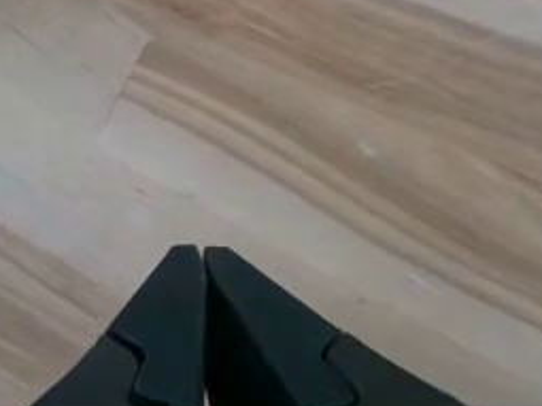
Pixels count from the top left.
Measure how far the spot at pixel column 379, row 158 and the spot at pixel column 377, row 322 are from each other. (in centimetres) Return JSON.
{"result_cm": 4.2}

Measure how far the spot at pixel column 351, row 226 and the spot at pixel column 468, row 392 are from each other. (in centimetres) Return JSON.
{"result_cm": 4.7}

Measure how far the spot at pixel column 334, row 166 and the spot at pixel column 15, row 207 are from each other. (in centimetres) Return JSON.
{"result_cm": 9.7}

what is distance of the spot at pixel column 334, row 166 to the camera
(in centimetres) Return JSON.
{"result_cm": 19.1}

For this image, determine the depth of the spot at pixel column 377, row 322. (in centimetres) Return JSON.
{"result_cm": 18.3}

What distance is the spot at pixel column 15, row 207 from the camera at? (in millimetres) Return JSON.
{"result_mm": 206}

